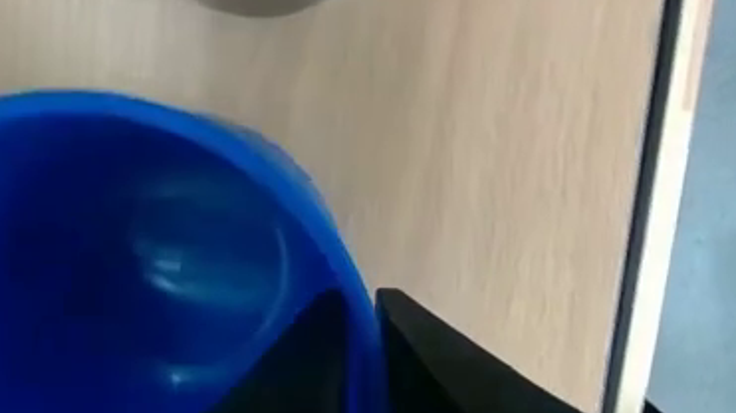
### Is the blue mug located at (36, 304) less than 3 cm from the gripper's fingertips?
no

